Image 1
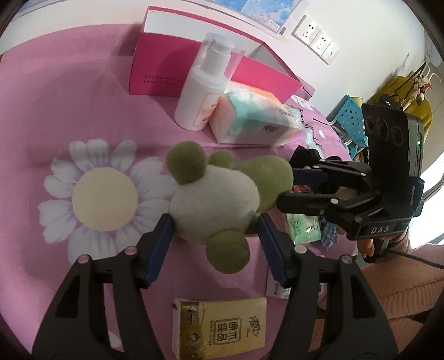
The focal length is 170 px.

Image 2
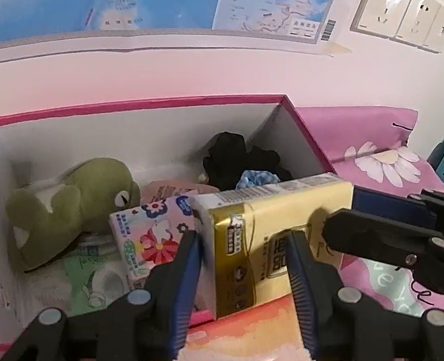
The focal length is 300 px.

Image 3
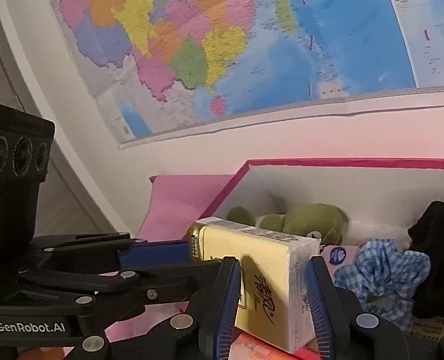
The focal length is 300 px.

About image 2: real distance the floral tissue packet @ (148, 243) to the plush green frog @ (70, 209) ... 0.066 meters
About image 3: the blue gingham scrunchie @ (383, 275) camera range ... 0.166 meters
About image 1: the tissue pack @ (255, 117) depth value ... 0.183 meters
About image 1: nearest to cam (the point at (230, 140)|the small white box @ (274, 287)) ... The small white box @ (274, 287)
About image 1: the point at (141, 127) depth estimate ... 0.174 meters
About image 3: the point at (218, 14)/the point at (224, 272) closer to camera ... The point at (224, 272)
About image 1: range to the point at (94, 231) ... 0.104 meters
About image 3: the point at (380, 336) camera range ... 0.062 meters
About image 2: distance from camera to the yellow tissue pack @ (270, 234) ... 0.114 meters
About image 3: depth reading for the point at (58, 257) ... 0.158 meters
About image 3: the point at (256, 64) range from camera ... 0.326 meters
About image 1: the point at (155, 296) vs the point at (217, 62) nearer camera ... The point at (155, 296)
